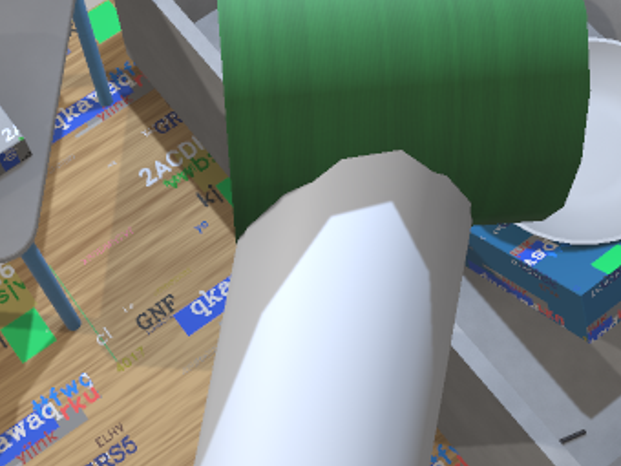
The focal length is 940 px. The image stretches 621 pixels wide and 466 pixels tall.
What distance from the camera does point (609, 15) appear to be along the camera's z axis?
954mm

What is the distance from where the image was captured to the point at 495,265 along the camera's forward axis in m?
0.807

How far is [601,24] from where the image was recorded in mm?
970

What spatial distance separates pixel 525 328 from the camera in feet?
2.796

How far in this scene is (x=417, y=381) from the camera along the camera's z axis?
22.4 centimetres

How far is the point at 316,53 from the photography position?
0.217 m
